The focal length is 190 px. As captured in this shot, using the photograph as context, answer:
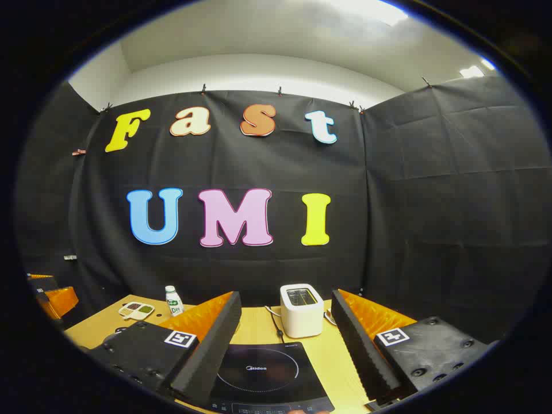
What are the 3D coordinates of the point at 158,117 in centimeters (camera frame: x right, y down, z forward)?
(-77.6, -66.7, 88.7)

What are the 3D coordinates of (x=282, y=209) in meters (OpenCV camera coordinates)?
(0.032, 0.012, 0.978)

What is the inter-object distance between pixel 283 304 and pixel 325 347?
0.742 ft

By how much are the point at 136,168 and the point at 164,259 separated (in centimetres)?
61.0

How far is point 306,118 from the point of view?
3.636ft

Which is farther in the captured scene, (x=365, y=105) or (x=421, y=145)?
(x=365, y=105)

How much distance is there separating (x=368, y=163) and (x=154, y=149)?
1.381 metres

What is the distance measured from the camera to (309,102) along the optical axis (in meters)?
1.136

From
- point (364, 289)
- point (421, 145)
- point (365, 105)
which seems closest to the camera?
point (421, 145)

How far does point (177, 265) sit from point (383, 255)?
116.7 centimetres

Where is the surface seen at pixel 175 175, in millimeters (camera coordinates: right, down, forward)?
(-570, -203, 925)

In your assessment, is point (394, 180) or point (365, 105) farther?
point (365, 105)

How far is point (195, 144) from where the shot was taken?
980 millimetres

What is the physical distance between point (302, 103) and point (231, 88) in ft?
1.845

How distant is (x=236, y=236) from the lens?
3.052 ft

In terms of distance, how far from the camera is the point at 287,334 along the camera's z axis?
478mm

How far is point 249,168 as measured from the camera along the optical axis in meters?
0.971

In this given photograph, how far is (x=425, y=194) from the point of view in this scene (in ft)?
2.354

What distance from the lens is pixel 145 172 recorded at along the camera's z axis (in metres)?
0.853

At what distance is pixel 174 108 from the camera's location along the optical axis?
93.2cm

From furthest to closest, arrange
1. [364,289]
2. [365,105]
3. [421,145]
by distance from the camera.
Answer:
[365,105] > [364,289] > [421,145]

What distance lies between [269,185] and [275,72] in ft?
4.267
